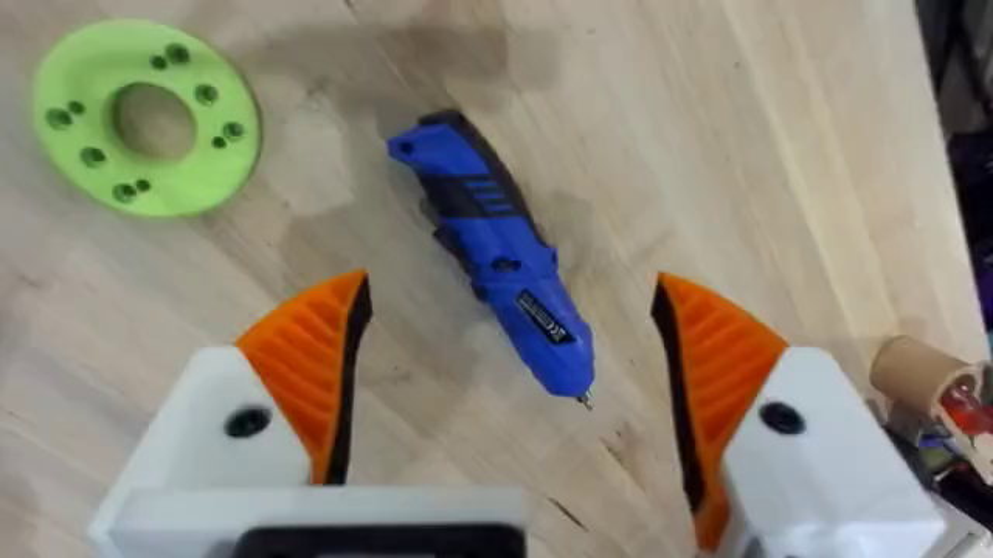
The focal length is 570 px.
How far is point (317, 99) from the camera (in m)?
0.294
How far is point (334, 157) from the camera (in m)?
0.307
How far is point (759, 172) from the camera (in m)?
0.404
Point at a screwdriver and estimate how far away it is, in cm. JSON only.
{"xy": [497, 279], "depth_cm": 32.3}
